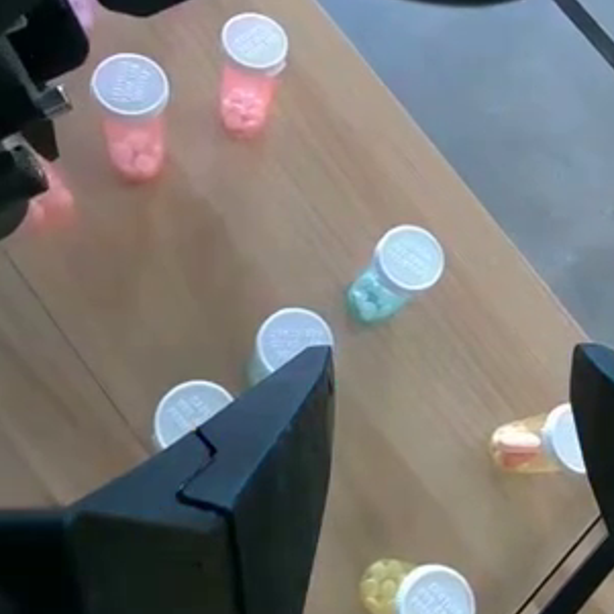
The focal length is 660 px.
Question: To pick up the white cap @ (131,82), how wide is it across? (Unit: cm) Tell me briefly.
Answer: 2.7 centimetres wide.

Question: distance camera the pink bottle @ (253,39)
(Unit: cm) Tell me briefly.
Answer: It's roughly 26.6 centimetres from the lens.

